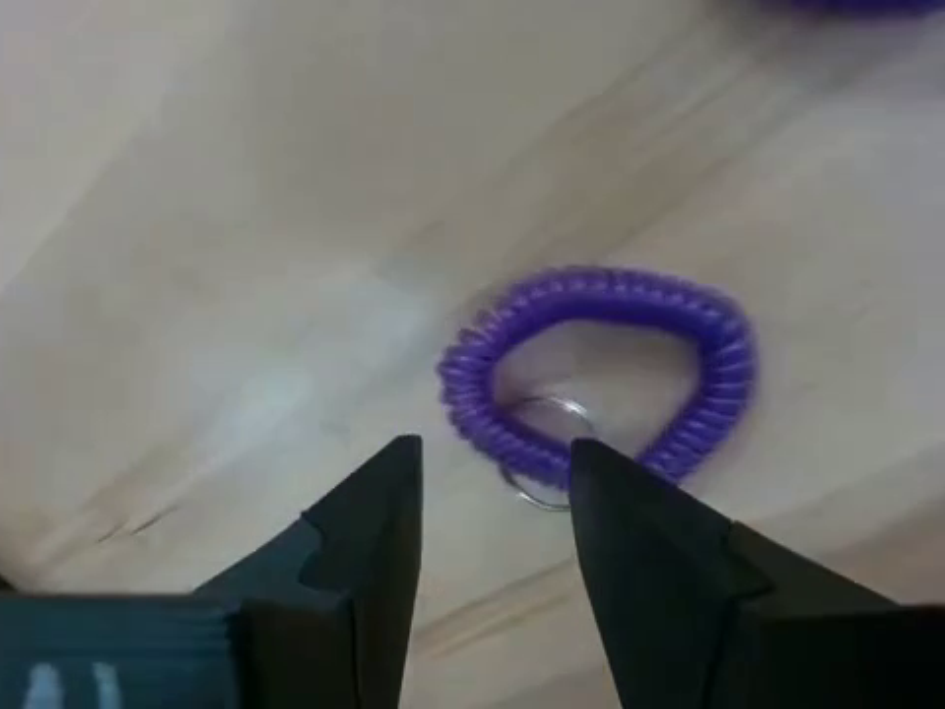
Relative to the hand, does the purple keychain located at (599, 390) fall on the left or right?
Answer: Should be right.
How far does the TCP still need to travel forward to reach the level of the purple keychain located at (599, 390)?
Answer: 0.017 m from the fingertips.
